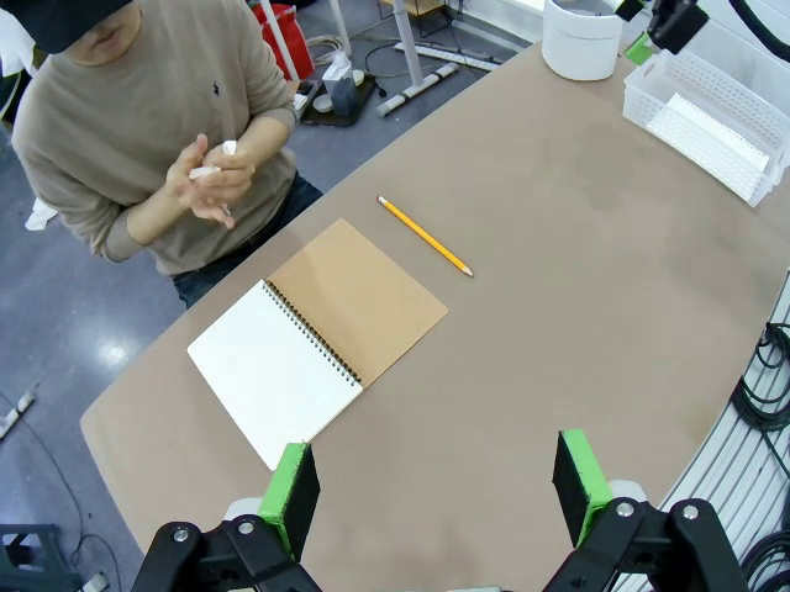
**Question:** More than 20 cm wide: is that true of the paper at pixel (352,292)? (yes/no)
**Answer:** no

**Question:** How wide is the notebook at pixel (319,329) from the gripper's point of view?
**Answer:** 27.8 cm

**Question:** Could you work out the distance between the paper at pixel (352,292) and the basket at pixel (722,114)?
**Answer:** 72.5 cm

